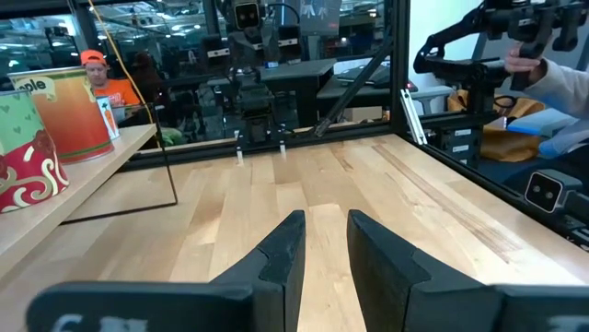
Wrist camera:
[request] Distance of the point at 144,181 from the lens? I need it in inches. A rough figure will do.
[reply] 26 in
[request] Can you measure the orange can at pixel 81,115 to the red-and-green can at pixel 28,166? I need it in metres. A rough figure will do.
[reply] 0.11 m
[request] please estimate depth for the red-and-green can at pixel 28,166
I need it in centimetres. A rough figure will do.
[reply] 23 cm
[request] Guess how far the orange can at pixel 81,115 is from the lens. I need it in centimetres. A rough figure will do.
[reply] 32 cm
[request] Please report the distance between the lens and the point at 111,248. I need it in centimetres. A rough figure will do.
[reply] 43 cm
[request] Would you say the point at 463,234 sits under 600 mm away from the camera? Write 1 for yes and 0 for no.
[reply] 1
